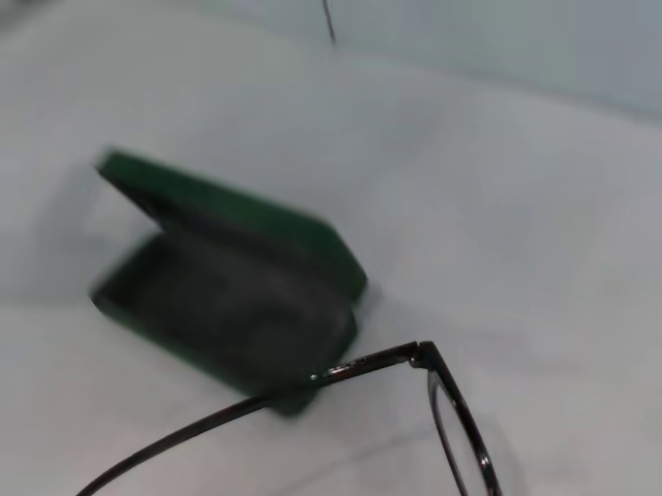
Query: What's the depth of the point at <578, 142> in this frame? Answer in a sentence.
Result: The point at <578, 142> is at a depth of 43 centimeters.
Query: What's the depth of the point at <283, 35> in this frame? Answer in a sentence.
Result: The point at <283, 35> is at a depth of 56 centimeters.
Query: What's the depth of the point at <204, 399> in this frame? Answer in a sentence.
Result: The point at <204, 399> is at a depth of 34 centimeters.
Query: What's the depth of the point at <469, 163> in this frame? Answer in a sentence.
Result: The point at <469, 163> is at a depth of 42 centimeters.
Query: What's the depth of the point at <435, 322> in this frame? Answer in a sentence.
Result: The point at <435, 322> is at a depth of 34 centimeters.
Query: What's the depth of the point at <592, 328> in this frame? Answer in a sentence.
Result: The point at <592, 328> is at a depth of 33 centimeters.
